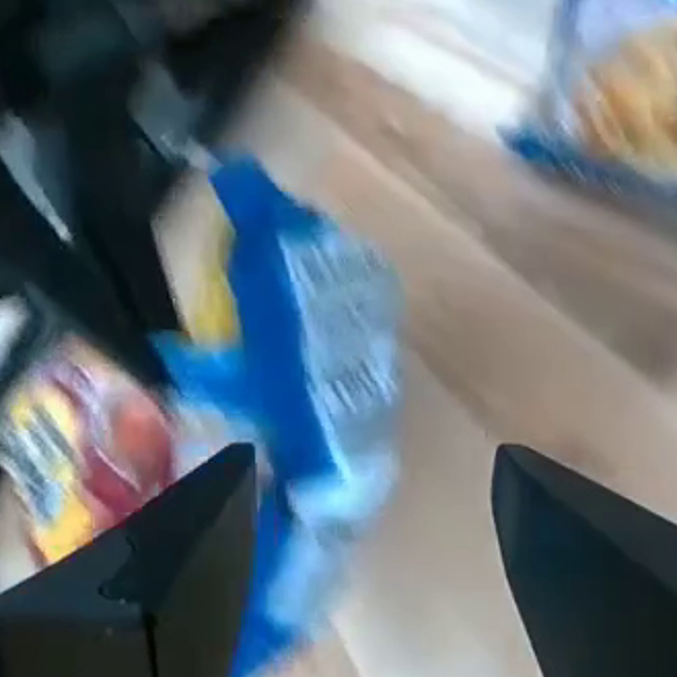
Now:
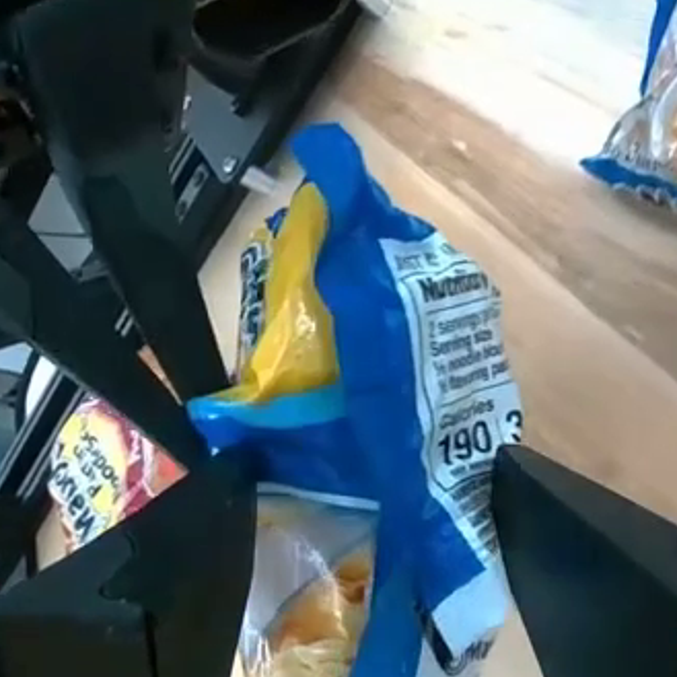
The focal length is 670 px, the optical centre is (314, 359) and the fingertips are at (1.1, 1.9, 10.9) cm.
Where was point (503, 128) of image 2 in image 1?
[433, 107]
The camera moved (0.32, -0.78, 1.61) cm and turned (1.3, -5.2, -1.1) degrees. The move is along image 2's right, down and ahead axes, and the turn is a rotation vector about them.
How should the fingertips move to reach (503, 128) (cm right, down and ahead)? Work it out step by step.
In image 1: (433, 107)
Lens distortion: small
Without the rotation = (433, 107) rotated by (-1.3, 5.2, 1.1) degrees = (500, 122)
Parallax in y = 122 - 128 = -6 px, too small to triangulate
Depth ≈ 24.1 cm
Right of the camera = (x - centre x) · depth / focal length = (503 - 314) · 24.1 / 670 = 6.8 cm
Down from the camera = (y - centre y) · depth / focal length = (128 - 359) · 24.1 / 670 = -8.3 cm
From the fingertips = (right, down, depth) - fingertips = (6.8, -8.3, 24.1) - (1.1, 1.9, 10.9) = (5.7, -10.2, 13.2) cm
Between the fingers? no
